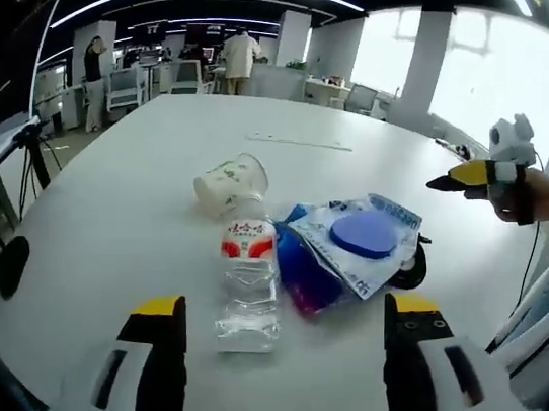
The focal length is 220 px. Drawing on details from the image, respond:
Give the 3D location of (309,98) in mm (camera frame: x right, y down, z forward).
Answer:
(652, -2051, 3709)

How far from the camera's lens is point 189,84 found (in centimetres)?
222.7

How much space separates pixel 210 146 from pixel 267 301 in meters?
0.39

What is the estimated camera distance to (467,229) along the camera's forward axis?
349 mm

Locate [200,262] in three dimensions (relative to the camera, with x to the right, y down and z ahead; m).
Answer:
(-0.082, 0.062, 0.219)

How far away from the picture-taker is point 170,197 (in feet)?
0.96

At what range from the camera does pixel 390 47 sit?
100.51 inches

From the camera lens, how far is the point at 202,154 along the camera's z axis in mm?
411

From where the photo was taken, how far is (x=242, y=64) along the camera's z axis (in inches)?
87.77

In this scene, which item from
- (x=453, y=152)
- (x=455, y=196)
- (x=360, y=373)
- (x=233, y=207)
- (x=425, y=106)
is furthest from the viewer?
(x=425, y=106)

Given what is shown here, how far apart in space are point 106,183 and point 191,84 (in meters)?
2.53

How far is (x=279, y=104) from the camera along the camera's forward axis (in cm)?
89.0

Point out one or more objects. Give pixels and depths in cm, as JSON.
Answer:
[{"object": "bottle", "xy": [249, 284], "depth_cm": 15.5}, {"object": "blue pouch", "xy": [351, 247], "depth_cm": 20.7}]

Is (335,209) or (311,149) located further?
(311,149)

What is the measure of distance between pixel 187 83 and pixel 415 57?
319.8 centimetres

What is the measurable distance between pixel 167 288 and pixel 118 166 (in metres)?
0.30

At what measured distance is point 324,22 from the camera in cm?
437.9

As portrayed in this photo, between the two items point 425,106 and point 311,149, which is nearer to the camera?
point 311,149
